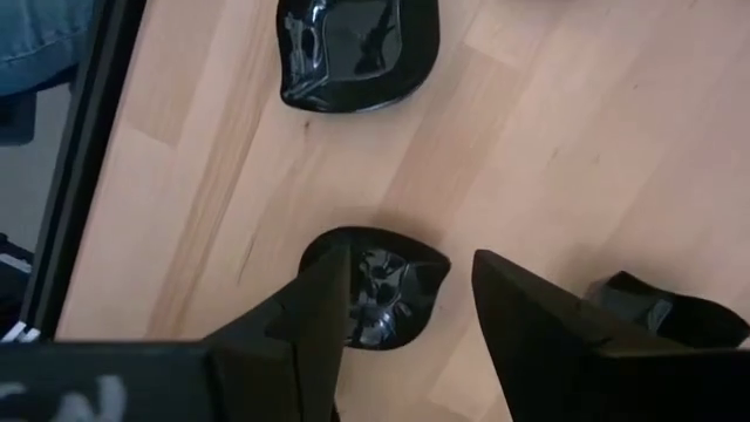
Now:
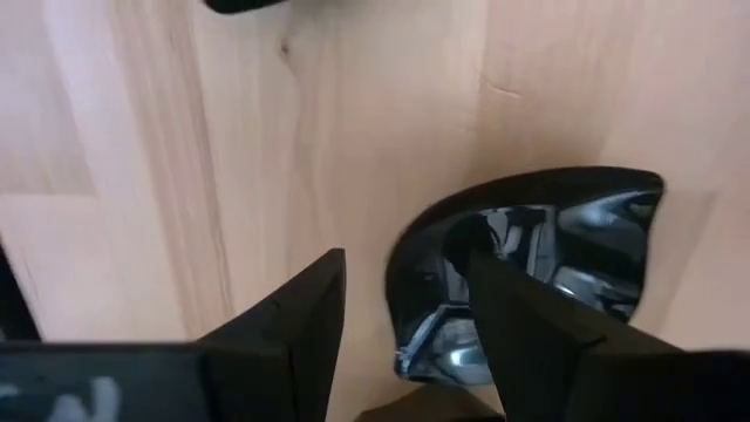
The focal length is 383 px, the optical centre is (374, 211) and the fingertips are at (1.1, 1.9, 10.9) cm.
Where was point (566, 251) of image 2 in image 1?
[404, 288]
